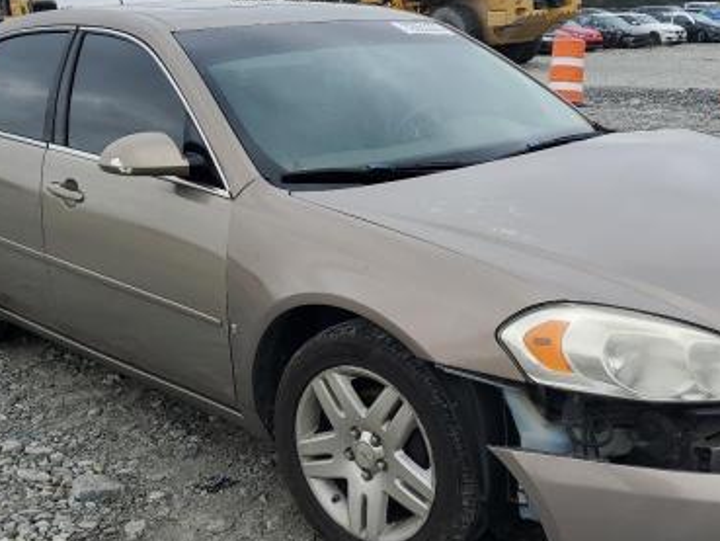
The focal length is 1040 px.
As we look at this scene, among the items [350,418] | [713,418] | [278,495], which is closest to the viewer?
[713,418]

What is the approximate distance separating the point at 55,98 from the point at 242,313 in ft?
4.75

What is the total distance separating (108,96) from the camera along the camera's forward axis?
373 cm

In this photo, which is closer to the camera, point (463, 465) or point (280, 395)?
point (463, 465)

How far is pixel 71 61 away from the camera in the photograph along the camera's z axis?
3.96 m

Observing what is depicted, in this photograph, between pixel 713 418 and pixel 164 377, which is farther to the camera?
pixel 164 377

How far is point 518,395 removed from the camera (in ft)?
7.90

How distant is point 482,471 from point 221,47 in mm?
1774

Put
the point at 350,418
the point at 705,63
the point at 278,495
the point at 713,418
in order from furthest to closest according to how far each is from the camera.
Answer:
the point at 705,63
the point at 278,495
the point at 350,418
the point at 713,418

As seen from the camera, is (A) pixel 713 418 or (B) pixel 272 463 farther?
(B) pixel 272 463

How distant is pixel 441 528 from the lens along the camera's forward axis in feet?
8.53

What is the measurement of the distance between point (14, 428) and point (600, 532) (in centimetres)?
266

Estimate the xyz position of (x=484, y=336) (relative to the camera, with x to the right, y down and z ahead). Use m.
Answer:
(0.29, 0.15, 2.40)

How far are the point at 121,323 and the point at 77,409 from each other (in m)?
0.83

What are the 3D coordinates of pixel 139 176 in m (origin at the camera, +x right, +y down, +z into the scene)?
(-0.70, -0.29, 3.34)

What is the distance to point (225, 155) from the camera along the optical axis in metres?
3.18

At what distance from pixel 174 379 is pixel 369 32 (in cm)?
146

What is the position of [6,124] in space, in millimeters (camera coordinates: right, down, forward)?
(-1400, -579, 4225)

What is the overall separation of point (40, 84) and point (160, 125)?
91 centimetres

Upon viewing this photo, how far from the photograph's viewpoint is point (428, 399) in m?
2.52

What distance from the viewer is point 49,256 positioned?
3.88 m

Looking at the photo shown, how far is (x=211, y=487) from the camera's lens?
351 centimetres

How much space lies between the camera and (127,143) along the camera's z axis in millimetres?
3170
